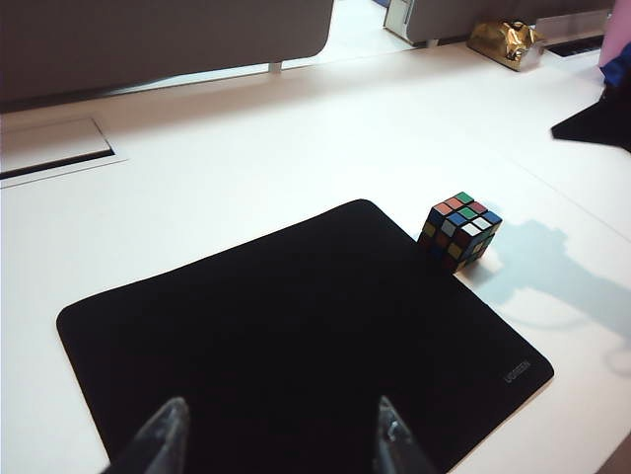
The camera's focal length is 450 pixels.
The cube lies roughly 40.7 centimeters from the fingertips.
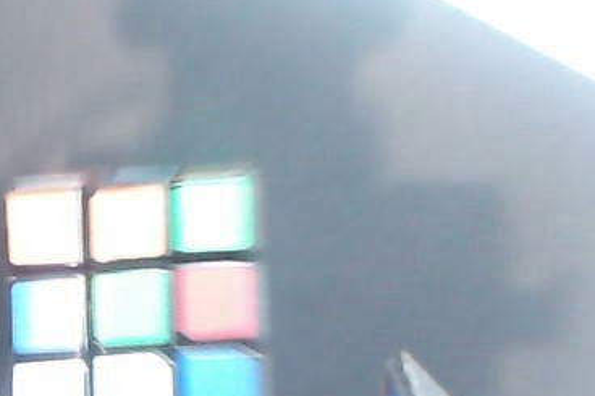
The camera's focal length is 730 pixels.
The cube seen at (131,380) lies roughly 7.8 centimeters from the fingertips.
